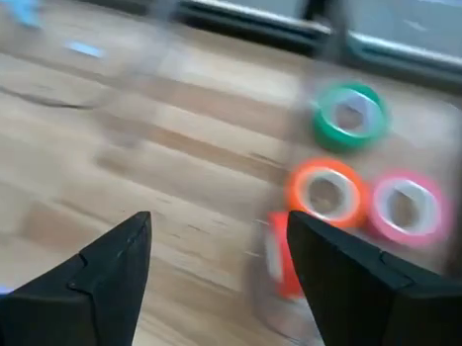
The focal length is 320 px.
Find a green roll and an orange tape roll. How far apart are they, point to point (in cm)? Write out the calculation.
Green roll: pixel (351, 114), depth ≈ 29.2 cm
Orange tape roll: pixel (324, 178), depth ≈ 27.8 cm
Gap across the image ≈ 6.6 cm
Depth gap = 29.2 − 27.8 = 1.4 cm
Straight-line distance = √(gap across the image² + depth gap²) = √(6.6² + 1.4²) = 6.7 cm
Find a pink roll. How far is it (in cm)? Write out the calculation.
Pixel: (419, 232)
Opposite edges: (371, 209), (446, 209)
Span in the image = 446 − 371 = 75 px
Physical span ≈ 5.7 cm
Depth = focal length × physical span ÷ span in the image = 320 × 5.7 ÷ 75 = 24.3 cm
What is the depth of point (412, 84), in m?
0.311
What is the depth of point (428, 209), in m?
0.251
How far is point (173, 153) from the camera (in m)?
0.319
